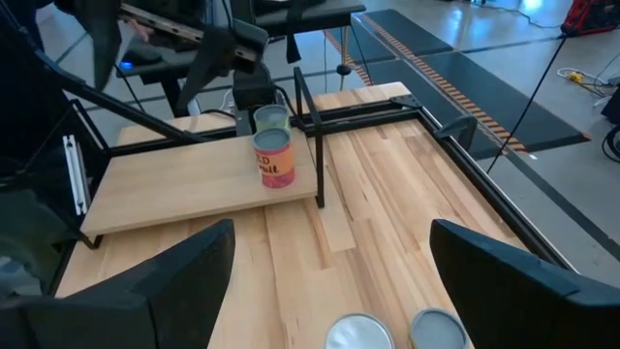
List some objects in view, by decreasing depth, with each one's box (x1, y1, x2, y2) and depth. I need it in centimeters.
wooden shelf: [81, 130, 317, 236]; 57.3 cm
red and yellow can: [254, 128, 295, 188]; 51.0 cm

